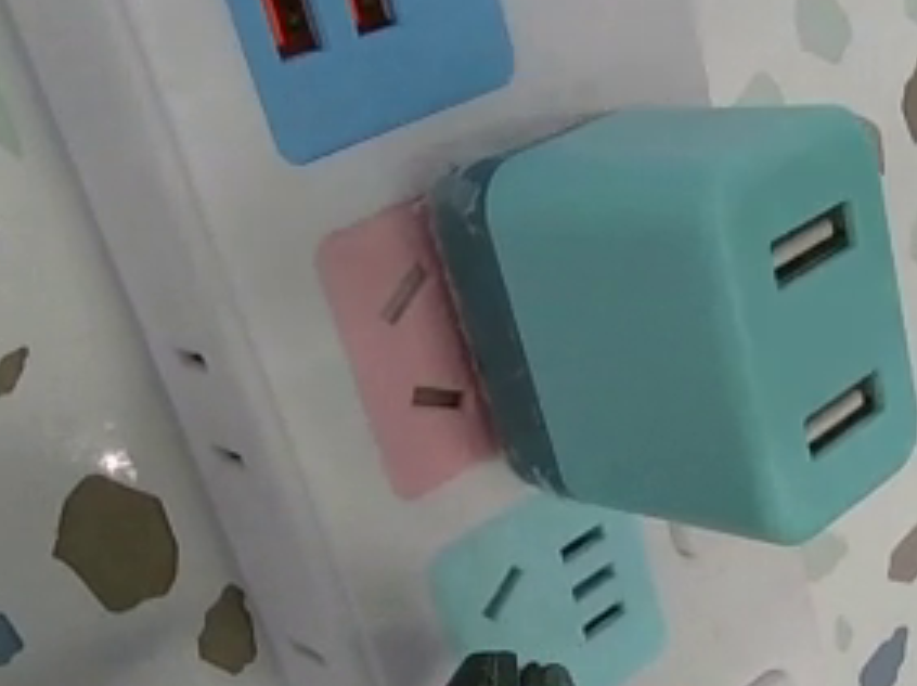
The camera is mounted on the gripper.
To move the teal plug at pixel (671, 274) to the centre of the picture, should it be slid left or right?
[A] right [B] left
[B] left
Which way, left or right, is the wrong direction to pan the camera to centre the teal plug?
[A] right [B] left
[B] left
